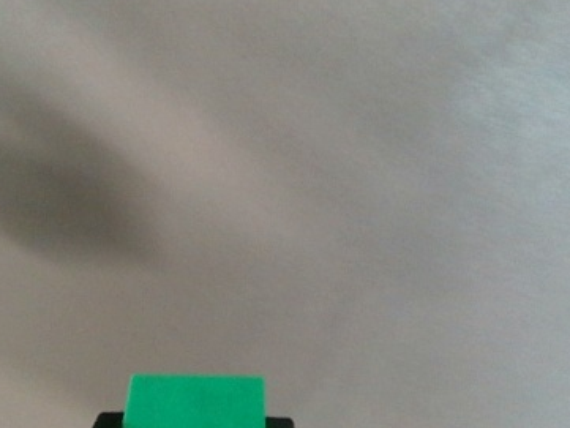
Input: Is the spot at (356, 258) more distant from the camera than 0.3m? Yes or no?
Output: no
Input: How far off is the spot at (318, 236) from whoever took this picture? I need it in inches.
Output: around 8.1in
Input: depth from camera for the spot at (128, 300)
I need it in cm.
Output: around 21.6cm
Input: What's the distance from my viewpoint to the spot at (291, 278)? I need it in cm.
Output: around 21.4cm
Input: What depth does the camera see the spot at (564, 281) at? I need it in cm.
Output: around 22.1cm
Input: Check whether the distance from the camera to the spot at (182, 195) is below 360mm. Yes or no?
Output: yes
